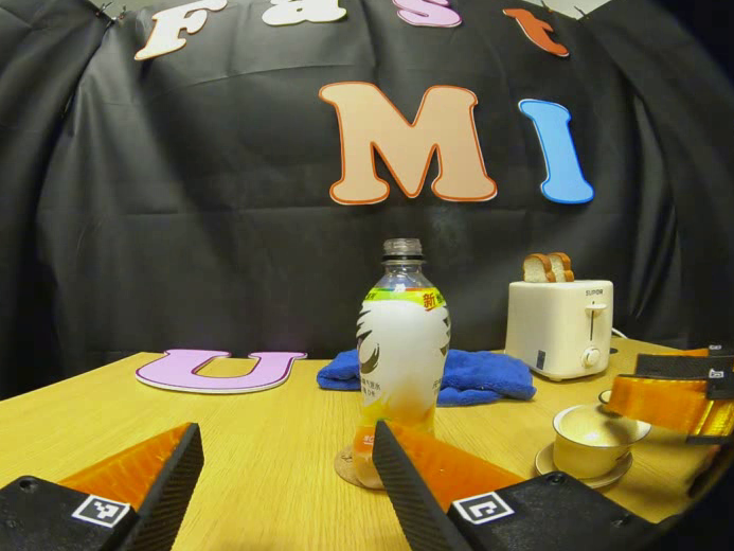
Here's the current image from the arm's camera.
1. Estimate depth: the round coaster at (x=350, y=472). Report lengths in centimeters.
25.7 cm
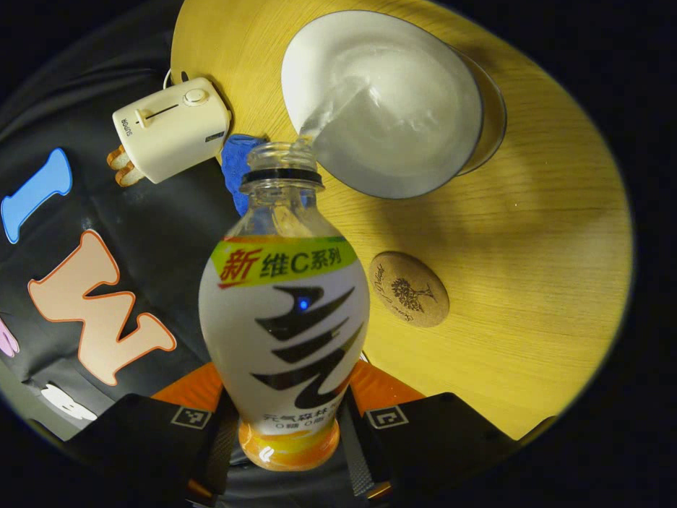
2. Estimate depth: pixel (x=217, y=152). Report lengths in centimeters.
40.2 cm
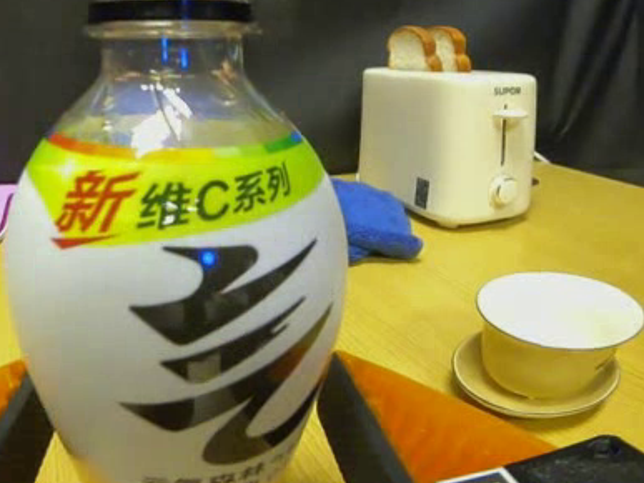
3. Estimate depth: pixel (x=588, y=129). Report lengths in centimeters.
93.9 cm
